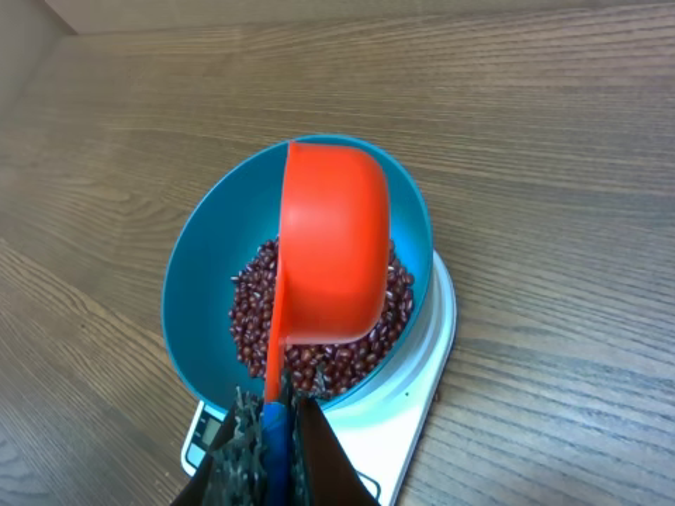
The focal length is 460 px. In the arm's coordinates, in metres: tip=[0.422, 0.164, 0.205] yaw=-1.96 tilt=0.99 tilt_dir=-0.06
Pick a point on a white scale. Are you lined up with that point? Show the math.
White scale: at (378, 419)
Spot straight below the gripper: (451, 465)
Error right in the image ≈ -0.034 m
Error up in the image ≈ 0.025 m
Image right, in the arm's axes = (cos(yaw), sin(yaw)) = (cos(-1.96), sin(-1.96)) = (-0.379, -0.925)
Image up, in the arm's axes = (-sin(yaw), cos(yaw)) = (0.925, -0.379)
Move = error right × image right + error up × image up = -0.034 × (-0.379, -0.925) + 0.025 × (0.925, -0.379) = (0.036, 0.022) m
Goal = tip + move = (0.422, 0.164) + (0.036, 0.022) = (0.458, 0.186) m
Distance to move = √(0.036² + 0.022²) = 0.042 m
Lined up (within 0.02 m)? 0.042 ≥ 0.02, so no
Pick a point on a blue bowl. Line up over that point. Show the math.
Blue bowl: at (234, 219)
Spot straight below the gripper: (451, 465)
Error right in the image ≈ -0.111 m
Error up in the image ≈ 0.154 m
Image right, in the arm's axes = (cos(yaw), sin(yaw)) = (cos(-1.96), sin(-1.96)) = (-0.379, -0.925)
Image up, in the arm's axes = (-sin(yaw), cos(yaw)) = (0.925, -0.379)
Move = error right × image right + error up × image up = -0.111 × (-0.379, -0.925) + 0.154 × (0.925, -0.379) = (0.185, 0.044) m
Goal = tip + move = (0.422, 0.164) + (0.185, 0.044) = (0.607, 0.208) m
Distance to move = √(0.185² + 0.044²) = 0.190 m
Lined up already (within 0.02 m)? 0.190 ≥ 0.02, so no
